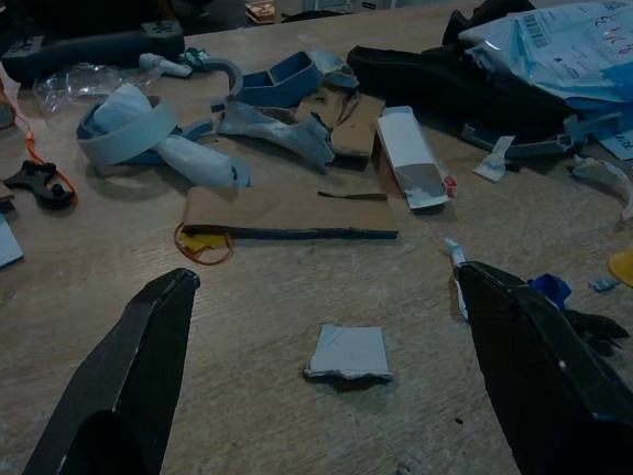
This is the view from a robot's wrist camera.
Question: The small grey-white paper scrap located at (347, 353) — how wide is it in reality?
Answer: 3.7 centimeters

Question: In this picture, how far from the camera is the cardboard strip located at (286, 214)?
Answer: 31.0 centimeters

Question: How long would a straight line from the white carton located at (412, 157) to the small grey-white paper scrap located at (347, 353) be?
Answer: 16.7 centimeters

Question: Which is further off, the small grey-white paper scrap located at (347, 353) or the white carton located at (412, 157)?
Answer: the white carton

